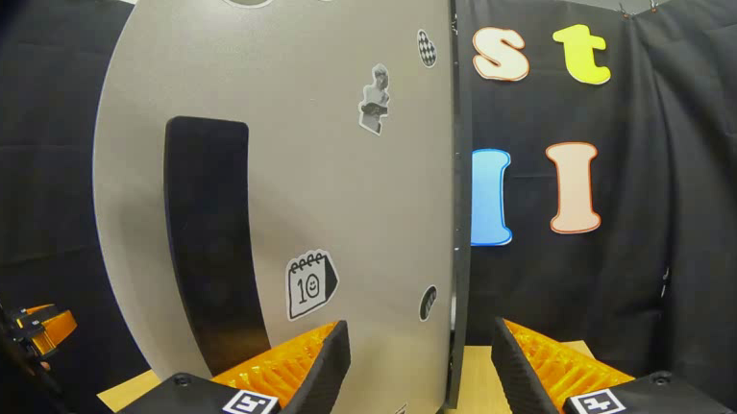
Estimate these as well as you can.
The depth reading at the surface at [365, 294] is 21.3cm.
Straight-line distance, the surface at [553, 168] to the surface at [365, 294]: 72.5cm.
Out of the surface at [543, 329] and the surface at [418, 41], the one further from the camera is the surface at [543, 329].
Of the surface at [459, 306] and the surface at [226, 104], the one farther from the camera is the surface at [459, 306].
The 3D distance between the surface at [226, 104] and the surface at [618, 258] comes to 94.5cm.
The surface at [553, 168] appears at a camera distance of 70.6cm.
